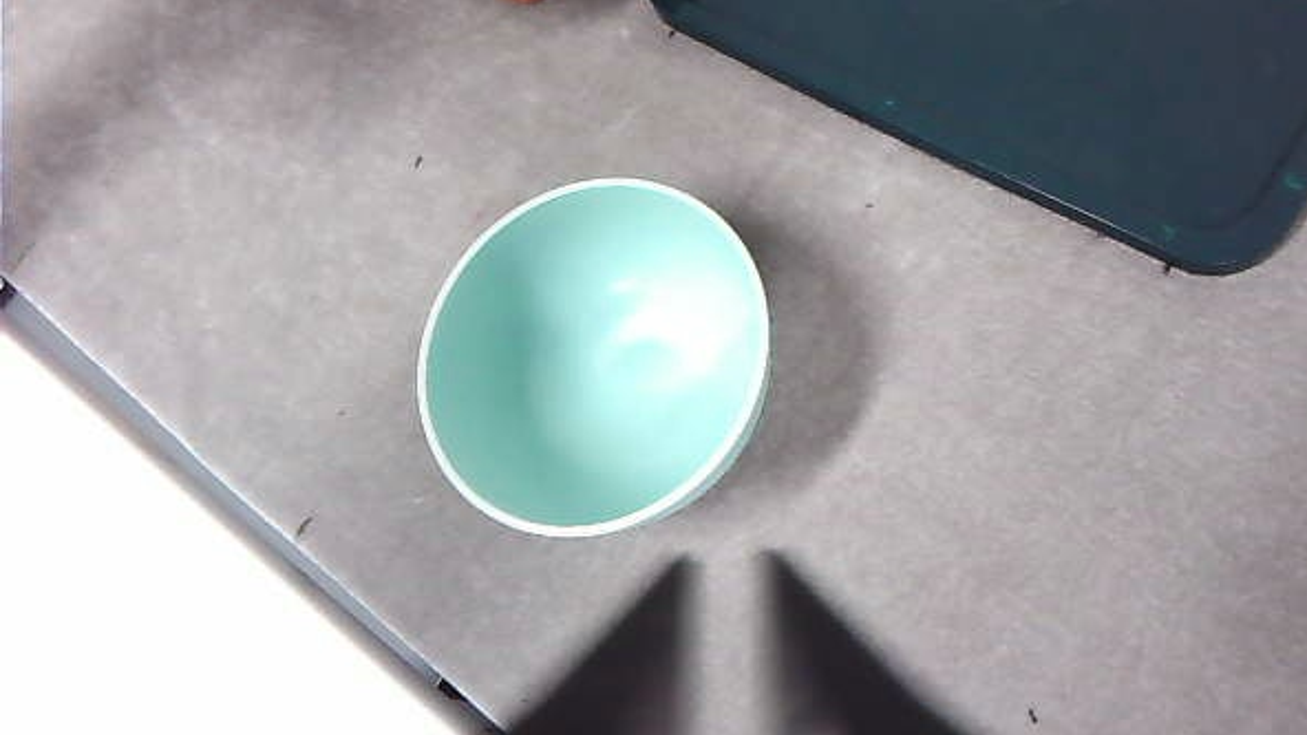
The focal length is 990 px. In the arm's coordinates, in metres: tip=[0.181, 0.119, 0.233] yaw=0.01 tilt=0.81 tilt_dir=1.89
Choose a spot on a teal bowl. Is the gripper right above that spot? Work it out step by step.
Teal bowl: at (592, 356)
Where the gripper would land: (928, 692)
Error right in the picture ≈ -0.114 m
Error up in the picture ≈ 0.119 m
Picture right, in the arm's axes = (cos(yaw), sin(yaw)) = (cos(0.01), sin(0.01)) = (1.000, 0.010)
Picture up, in the arm's axes = (-sin(yaw), cos(yaw)) = (-0.010, 1.000)
Move = error right × picture right + error up × picture up = -0.114 × (1.000, 0.010) + 0.119 × (-0.010, 1.000) = (-0.115, 0.118) m
Goal = tip + move = (0.181, 0.119) + (-0.115, 0.118) = (0.066, 0.237) m
Length of the move = √((-0.115)² + 0.118²) = 0.165 m
Lined up (within 0.02 m)? 0.165 ≥ 0.02, so no
